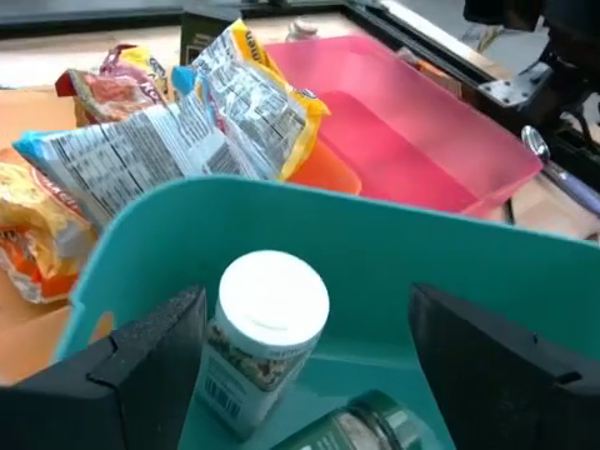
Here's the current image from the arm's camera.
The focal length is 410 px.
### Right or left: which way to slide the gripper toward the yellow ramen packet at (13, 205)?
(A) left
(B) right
A

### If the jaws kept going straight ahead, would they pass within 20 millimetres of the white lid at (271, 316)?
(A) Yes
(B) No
B

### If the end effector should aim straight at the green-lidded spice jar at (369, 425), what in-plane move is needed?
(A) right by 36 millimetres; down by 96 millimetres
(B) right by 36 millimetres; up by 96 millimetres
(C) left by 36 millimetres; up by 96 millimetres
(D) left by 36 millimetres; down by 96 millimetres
A

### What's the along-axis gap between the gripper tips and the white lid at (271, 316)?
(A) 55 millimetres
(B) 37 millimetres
B

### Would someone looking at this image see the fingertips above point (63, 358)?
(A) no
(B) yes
B

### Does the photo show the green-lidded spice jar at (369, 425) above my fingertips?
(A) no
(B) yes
A

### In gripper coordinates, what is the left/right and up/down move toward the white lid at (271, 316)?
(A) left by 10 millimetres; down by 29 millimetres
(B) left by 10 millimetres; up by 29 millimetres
A

